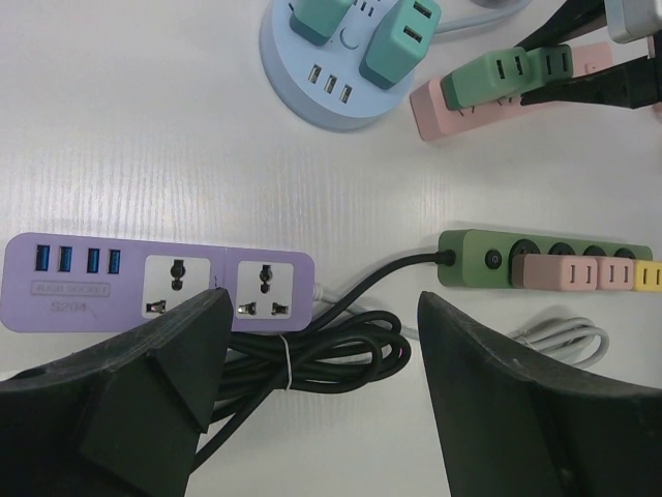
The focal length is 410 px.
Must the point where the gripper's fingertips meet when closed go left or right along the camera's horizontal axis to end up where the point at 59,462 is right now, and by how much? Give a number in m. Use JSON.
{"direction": "left", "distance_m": 0.038}

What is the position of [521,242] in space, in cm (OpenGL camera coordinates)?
(15.1, 0.8, -32.7)

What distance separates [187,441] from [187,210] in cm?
17.2

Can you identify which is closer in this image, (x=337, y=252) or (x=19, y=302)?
(x=19, y=302)

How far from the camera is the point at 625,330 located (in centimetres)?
43.0

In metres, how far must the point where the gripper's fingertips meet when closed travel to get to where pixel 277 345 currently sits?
0.113

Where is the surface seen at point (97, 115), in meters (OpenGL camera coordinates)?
(-0.138, 0.079, -0.232)

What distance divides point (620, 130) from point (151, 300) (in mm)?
486

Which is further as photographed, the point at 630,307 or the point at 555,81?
the point at 630,307

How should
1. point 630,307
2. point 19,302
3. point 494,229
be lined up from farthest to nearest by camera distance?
point 630,307
point 494,229
point 19,302

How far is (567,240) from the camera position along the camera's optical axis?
1.164ft

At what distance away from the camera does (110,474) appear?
2.89 inches

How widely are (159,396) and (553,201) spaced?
39.6 centimetres

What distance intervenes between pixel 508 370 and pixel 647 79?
0.208 meters

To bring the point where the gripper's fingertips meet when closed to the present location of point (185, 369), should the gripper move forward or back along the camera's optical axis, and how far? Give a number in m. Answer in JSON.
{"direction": "back", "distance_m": 0.045}

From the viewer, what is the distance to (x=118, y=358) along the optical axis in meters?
0.081

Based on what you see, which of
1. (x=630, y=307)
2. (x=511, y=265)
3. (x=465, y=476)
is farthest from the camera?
(x=630, y=307)

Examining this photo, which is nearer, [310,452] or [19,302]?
[19,302]

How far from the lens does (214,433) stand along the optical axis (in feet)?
0.831

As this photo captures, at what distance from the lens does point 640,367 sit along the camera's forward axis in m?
0.440

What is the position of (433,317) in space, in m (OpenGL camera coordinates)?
(0.029, -0.019, -0.121)

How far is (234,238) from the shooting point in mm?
263

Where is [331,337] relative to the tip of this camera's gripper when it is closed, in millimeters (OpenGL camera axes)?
(2, -37, -105)

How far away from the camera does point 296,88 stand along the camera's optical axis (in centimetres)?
25.6

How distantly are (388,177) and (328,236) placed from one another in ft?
0.224

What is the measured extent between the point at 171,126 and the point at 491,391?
0.787ft

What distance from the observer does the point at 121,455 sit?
0.246ft
